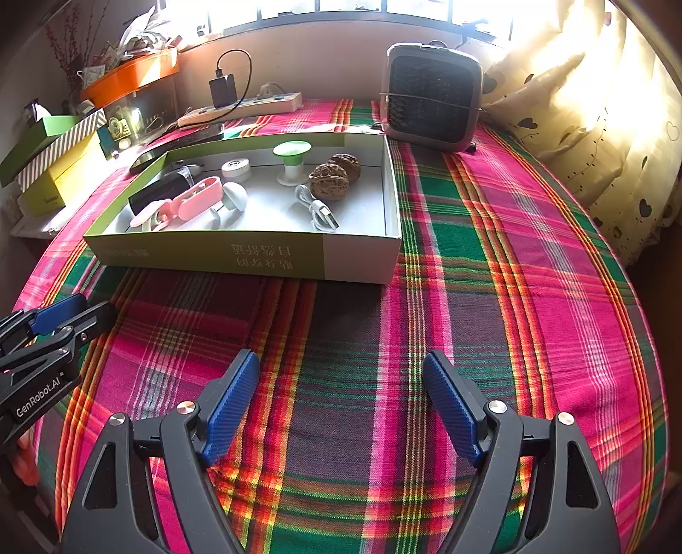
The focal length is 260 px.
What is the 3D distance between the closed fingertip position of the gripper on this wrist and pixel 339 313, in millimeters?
24

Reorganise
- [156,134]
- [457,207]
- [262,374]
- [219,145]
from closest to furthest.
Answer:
[262,374] < [457,207] < [219,145] < [156,134]

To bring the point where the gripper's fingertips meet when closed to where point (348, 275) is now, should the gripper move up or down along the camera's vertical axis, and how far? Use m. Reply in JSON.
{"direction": "up", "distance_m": 0.042}

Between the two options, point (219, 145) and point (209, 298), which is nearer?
point (209, 298)

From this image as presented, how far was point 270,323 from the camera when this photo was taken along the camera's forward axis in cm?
13.6

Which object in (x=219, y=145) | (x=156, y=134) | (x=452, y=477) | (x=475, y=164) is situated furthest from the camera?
(x=156, y=134)

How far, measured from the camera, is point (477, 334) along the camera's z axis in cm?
13.0

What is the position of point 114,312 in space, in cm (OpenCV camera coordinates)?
(-16.2, 1.9, 13.8)

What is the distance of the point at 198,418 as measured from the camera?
0.065 m

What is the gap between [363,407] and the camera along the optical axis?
0.109 m

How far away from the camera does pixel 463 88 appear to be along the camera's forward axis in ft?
0.658

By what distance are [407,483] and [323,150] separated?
0.257m

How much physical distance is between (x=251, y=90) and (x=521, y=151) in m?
0.594

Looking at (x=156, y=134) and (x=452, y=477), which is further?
(x=156, y=134)

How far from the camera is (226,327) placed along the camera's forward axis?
0.440 feet

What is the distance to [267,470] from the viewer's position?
0.090 meters

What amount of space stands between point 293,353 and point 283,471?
2.29 inches

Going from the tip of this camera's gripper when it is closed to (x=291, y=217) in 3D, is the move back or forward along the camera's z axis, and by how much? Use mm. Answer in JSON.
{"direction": "forward", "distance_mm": 58}

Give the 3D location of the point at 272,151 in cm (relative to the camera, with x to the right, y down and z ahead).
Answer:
(-6.5, -13.2, 22.7)

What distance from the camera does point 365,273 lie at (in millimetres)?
141

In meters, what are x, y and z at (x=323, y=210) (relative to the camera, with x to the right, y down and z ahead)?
(-0.010, -0.047, 0.161)

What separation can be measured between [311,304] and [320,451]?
0.077m

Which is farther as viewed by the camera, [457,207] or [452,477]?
[457,207]

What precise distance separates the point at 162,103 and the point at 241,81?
21.8 centimetres

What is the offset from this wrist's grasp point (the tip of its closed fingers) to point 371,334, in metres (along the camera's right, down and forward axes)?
(0.015, -0.012, 0.003)

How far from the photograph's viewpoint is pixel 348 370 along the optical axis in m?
0.120

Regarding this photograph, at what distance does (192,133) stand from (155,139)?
6.78 inches
